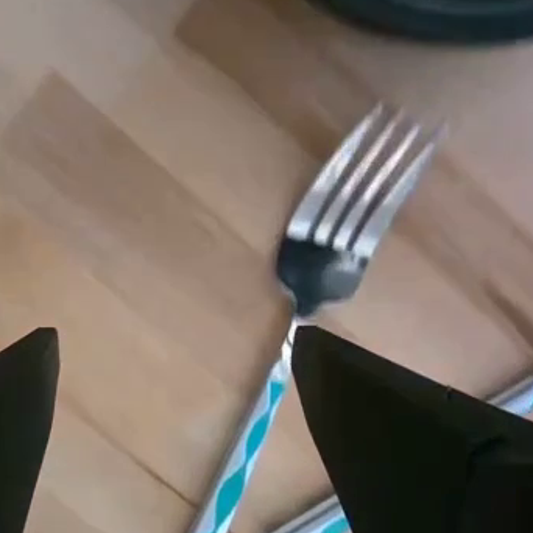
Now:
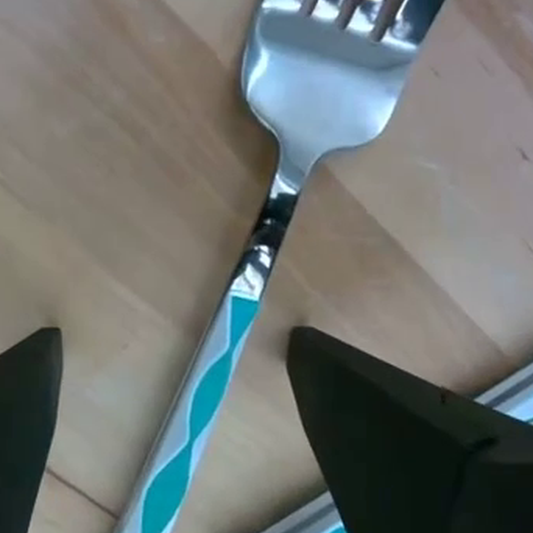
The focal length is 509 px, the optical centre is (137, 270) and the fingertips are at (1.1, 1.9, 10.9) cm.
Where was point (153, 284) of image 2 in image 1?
[223, 367]
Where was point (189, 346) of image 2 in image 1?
[246, 406]
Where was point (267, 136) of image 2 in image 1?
[289, 294]
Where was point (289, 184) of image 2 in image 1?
[302, 319]
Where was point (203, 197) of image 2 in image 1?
[253, 323]
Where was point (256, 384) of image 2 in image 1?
[287, 429]
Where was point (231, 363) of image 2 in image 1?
[270, 416]
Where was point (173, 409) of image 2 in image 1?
[235, 442]
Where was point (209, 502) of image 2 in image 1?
[257, 502]
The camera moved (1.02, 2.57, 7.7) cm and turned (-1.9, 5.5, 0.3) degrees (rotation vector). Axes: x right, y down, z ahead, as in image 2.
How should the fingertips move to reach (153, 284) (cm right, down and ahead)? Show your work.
In image 1: (223, 367)
Lens distortion: small
Without the rotation = (223, 367) rotated by (1.9, -5.5, -0.3) degrees = (174, 348)
Shift in y = 348 − 284 = 64 px
Pixels from centre = 348 − 270 = 78 px
Depth = (focal length × move down − pixels from centre × move ahead) ÷ shift = (509 × 2.57 − 78 × 7.7) ÷ 64 = (1308.13 − 600.6) ÷ 64 = 707.53 ÷ 64 = 11.1 cm
Right of the camera = (x − centre x) × depth ÷ focal length = (153 − 137) × 11.1 ÷ 509 = 0.3 cm
Down from the camera = (y − centre y) × depth ÷ focal length = (284 − 270) × 11.1 ÷ 509 = 0.3 cm
From the fingertips = (right, down, depth) − fingertips = (0.3, 0.3, 11.1) − (1.1, 1.9, 10.9) = (-0.8, -1.6, 0.2) cm
If I closed now, would that point be between the fingertips? maybe
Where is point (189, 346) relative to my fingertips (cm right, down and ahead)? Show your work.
In image 1: (246, 406)
Lens distortion: small
Without the rotation = (246, 406) rotated by (1.9, -5.5, -0.3) degrees = (196, 386)
Shift in y = 386 − 346 = 40 px
Pixels from centre = 386 − 270 = 116 px
Depth = (focal length × move down − pixels from centre × move ahead) ÷ shift = (509 × 2.57 − 116 × 7.7) ÷ 40 = (1308.13 − 893.2) ÷ 40 = 414.93 ÷ 40 = 10.4 cm
Right of the camera = (x − centre x) × depth ÷ focal length = (189 − 137) × 10.4 ÷ 509 = 1.1 cm
Down from the camera = (y − centre y) × depth ÷ focal length = (346 − 270) × 10.4 ÷ 509 = 1.6 cm
From the fingertips = (right, down, depth) − fingertips = (1.1, 1.6, 10.4) − (1.1, 1.9, 10.9) = (0.0, -0.3, -0.5) cm
If I closed now, would that point be between the fingertips? yes
